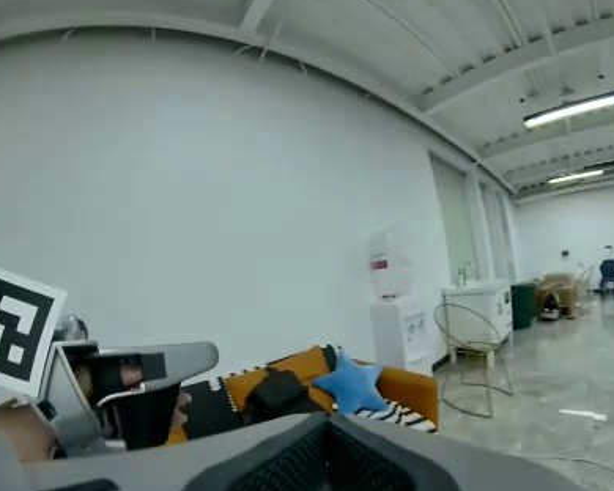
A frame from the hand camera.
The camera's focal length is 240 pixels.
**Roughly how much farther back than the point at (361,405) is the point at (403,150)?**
The point at (403,150) is 1.45 m farther back.

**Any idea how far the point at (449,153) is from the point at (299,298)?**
Approximately 3.14 m.

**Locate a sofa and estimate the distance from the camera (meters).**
(416,386), 0.86 m

